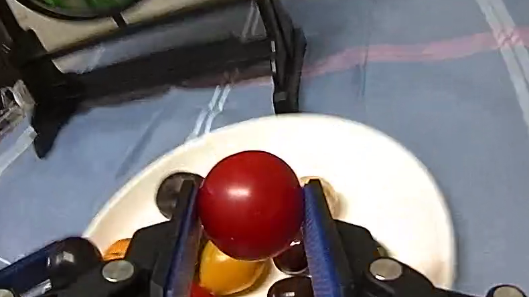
Using a depth slice that isolates whichever of the dark brown fruit at pixel x=290, y=263 and the red tomato at pixel x=250, y=202 is nearer, would the slice exclude the red tomato at pixel x=250, y=202? Answer in JSON.
Answer: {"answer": "no"}
If the white plate at pixel x=387, y=190 were slid straight up to the top edge of the photo, would it still be in the left half? Answer in JSON.
Answer: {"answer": "no"}
